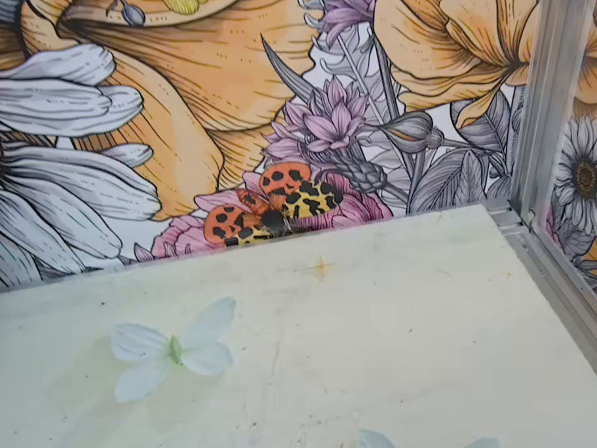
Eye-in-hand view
**Question:** So how far away from us is the surface at <291, 239> in this picture?
(1) 0.503 m
(2) 0.748 m
(3) 1.111 m
(4) 1.650 m
**Answer:** (1)

**Question:** So how far away from us is the surface at <128, 1> in this picture?
(1) 0.240 m
(2) 0.404 m
**Answer:** (2)

**Question:** So how far away from us is the surface at <194, 20> in this picture?
(1) 0.589 m
(2) 0.412 m
**Answer:** (2)

